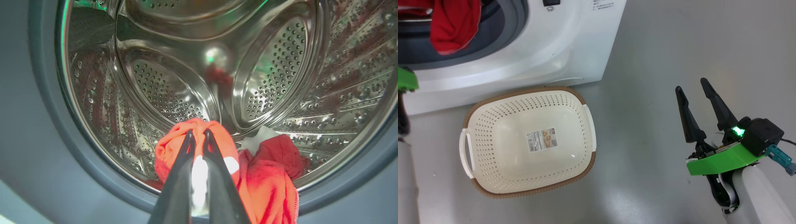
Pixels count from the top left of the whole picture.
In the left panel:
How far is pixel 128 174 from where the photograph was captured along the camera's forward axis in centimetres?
19.2

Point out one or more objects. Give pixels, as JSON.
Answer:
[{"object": "washing machine", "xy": [174, 94]}]

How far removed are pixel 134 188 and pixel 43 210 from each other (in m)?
0.10

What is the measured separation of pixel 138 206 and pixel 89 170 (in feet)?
0.23

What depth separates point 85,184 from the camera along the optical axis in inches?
5.47

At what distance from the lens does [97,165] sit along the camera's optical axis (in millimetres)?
161

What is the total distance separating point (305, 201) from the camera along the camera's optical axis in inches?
6.63

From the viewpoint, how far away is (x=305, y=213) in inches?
6.41

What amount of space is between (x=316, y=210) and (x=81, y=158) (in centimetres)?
24.9

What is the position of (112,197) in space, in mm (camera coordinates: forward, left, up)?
(158, 92, -95)

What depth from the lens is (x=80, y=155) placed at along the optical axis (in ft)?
0.47

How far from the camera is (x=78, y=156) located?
14.1cm

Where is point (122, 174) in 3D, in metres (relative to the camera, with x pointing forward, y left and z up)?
(0.186, 0.094, -0.082)

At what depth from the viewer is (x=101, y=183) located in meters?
0.16
